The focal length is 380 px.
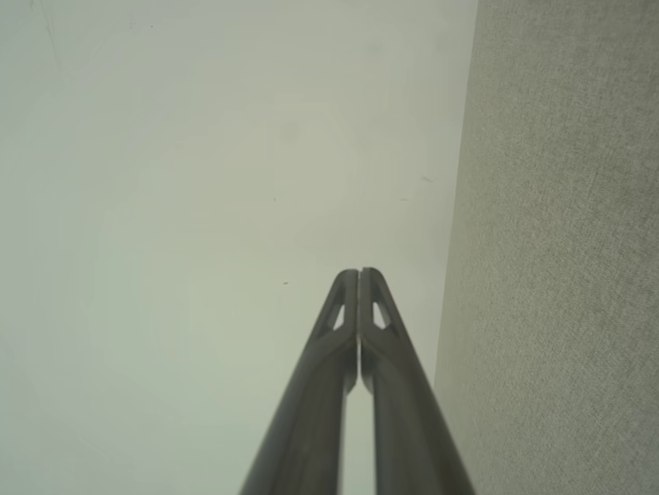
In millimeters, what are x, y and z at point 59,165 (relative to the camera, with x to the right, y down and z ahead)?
(-261, -78, 401)

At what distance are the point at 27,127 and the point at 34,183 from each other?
0.175 feet

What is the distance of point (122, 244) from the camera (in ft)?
1.418

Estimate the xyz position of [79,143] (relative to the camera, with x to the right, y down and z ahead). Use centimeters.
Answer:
(-23.8, -9.9, 39.5)

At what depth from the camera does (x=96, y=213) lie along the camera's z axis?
0.418 m

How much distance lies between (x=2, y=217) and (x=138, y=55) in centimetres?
22.0

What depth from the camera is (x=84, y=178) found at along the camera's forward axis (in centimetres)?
40.6

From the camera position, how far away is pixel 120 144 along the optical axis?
39.7 centimetres

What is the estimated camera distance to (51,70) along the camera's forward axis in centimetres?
38.1

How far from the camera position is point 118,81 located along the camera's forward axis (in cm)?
38.2

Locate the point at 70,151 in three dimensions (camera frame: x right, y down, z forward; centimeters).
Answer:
(-24.8, -9.2, 39.7)

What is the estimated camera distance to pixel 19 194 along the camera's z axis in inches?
16.21

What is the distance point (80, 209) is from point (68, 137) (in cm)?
7.0

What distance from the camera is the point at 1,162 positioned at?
0.404 meters

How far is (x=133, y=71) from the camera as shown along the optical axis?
382 millimetres
